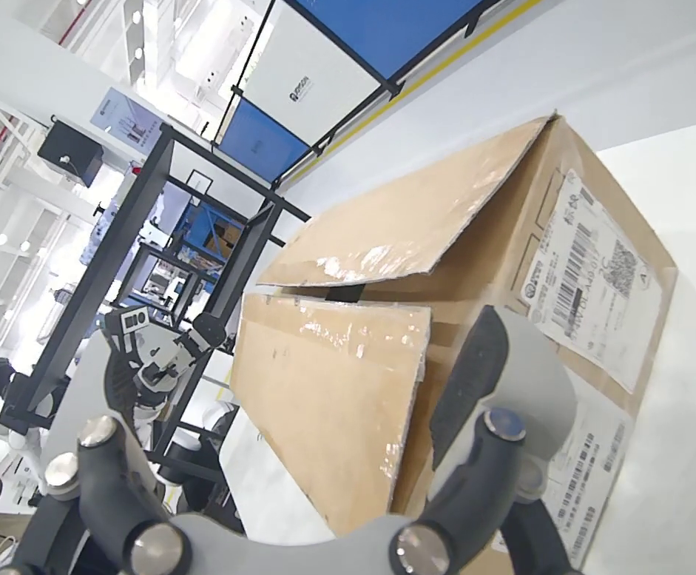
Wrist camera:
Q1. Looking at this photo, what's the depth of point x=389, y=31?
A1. 248.0 centimetres

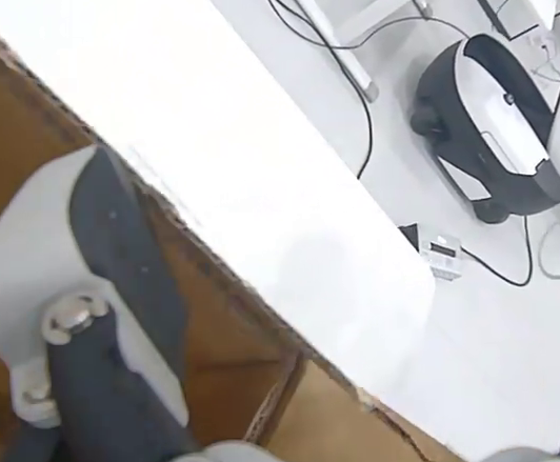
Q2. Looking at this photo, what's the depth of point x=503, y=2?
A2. 252.1 centimetres

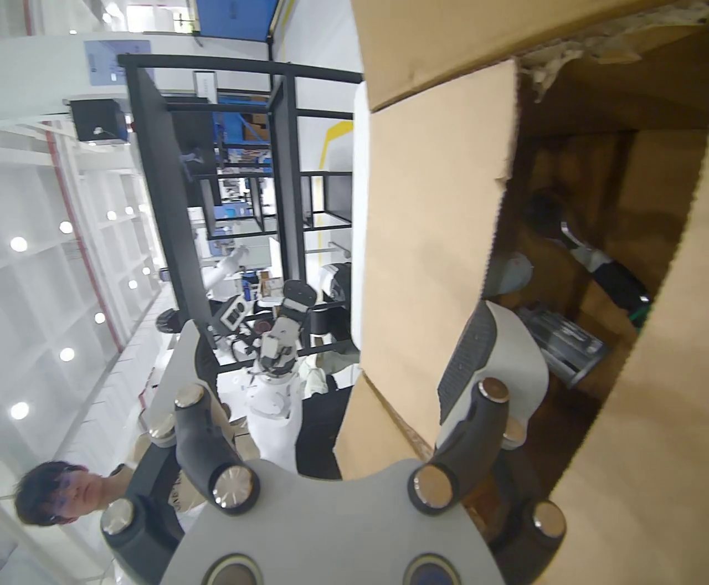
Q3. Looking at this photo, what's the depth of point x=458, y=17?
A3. 9.6 centimetres

